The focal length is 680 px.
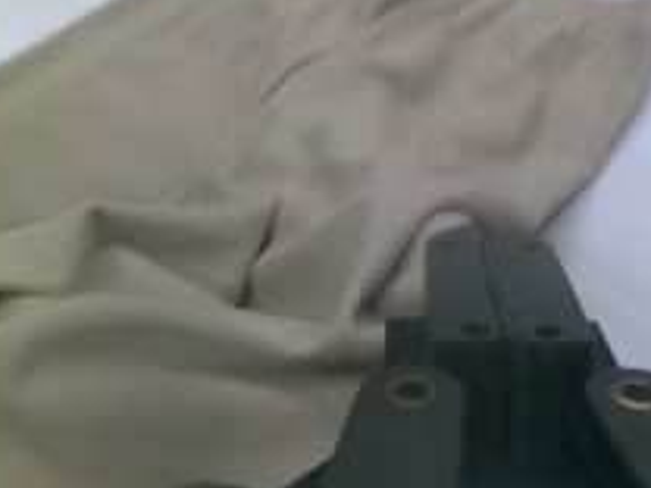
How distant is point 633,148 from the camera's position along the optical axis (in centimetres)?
26.2

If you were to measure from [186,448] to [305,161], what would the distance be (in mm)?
132

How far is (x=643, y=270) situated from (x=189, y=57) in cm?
23.3

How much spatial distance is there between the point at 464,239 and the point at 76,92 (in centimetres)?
27.5

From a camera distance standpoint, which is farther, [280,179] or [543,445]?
[280,179]

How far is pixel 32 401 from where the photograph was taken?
7.00 inches

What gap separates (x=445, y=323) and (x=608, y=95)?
0.783ft

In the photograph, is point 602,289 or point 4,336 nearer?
point 4,336

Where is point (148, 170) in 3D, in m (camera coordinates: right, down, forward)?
(-0.071, -0.030, 0.293)

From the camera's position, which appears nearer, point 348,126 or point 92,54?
point 348,126

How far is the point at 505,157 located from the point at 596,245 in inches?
2.07

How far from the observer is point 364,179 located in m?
0.256

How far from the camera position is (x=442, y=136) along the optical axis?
0.273m

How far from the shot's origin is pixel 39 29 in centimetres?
37.8

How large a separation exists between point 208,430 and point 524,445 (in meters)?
0.113

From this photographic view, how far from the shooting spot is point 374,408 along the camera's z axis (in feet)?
0.219

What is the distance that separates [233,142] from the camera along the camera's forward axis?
0.294 metres

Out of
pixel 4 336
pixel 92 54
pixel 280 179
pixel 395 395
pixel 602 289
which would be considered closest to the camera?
pixel 395 395

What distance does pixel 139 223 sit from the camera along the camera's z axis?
236 mm

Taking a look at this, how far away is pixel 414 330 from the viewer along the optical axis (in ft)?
0.289

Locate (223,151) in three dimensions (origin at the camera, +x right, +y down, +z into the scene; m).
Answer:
(-0.041, -0.038, 0.291)

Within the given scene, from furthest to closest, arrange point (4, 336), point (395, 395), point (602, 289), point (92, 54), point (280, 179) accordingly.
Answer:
point (92, 54), point (280, 179), point (602, 289), point (4, 336), point (395, 395)

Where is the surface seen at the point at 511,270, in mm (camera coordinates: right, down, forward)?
(26, 4, 93)
